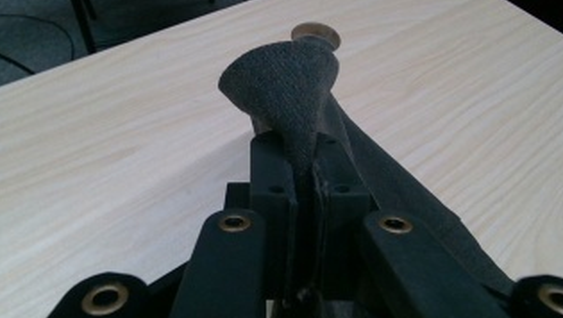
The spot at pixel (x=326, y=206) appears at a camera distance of 3 inches.
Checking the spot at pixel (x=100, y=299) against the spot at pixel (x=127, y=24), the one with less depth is the spot at pixel (x=100, y=299).
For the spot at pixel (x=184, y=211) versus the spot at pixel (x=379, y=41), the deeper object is the spot at pixel (x=379, y=41).
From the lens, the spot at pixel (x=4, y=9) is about 54 inches away.
